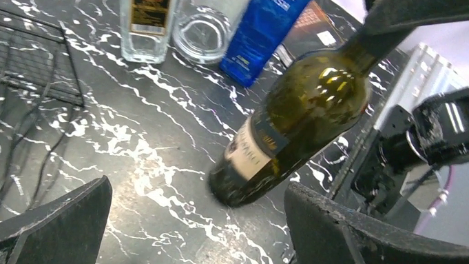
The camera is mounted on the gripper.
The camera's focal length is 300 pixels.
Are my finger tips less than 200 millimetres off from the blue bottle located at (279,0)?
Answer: Nope
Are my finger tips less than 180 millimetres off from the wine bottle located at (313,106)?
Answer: Yep
